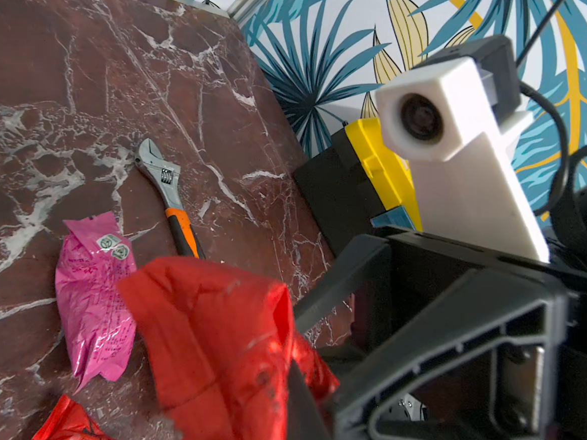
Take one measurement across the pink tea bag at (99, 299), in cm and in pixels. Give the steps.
Actual span ≈ 12.2 cm
Opposite edges: (83, 219), (116, 379)
Span in pixels = √((116 - 83)² + (379 - 219)²) = 163 px
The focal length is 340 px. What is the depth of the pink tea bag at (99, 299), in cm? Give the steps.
Depth = focal length · actual span / span in pixels = 340 · 12.2 / 163 = 25.4 cm
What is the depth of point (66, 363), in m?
0.254
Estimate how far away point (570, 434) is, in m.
0.116
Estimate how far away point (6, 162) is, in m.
0.281
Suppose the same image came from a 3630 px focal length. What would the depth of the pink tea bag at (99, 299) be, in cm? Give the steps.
Depth = focal length · actual span / span in pixels = 3630 · 12.2 / 163 = 271.7 cm
